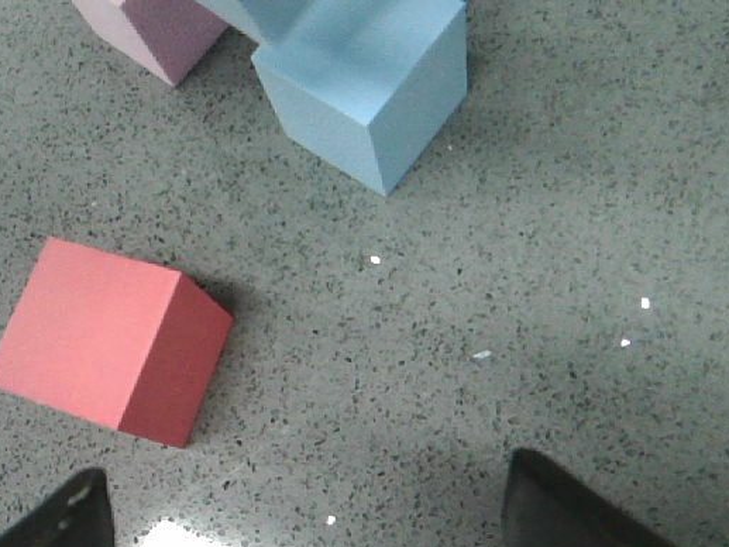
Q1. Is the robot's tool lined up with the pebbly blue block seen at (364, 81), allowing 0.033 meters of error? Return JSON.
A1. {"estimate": false}

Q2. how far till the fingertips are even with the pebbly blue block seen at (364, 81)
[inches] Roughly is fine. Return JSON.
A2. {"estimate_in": 7}

